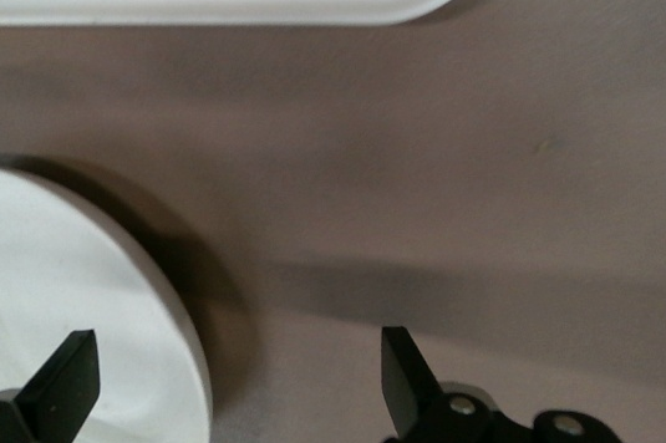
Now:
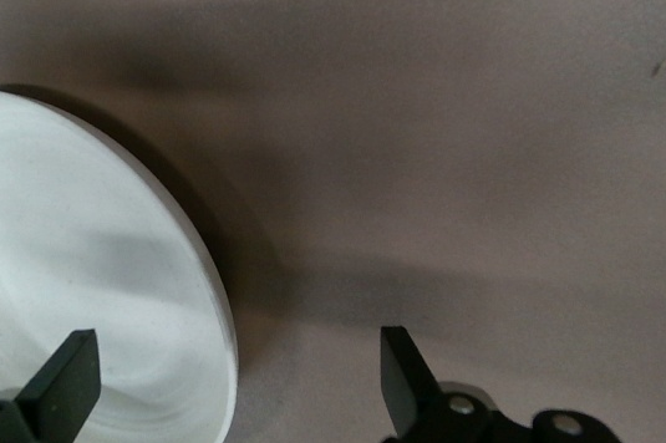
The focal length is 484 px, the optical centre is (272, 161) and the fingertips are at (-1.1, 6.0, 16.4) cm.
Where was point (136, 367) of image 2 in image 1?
[127, 404]
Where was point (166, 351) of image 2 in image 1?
[151, 391]
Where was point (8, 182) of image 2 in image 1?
[6, 236]
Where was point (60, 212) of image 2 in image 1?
[49, 258]
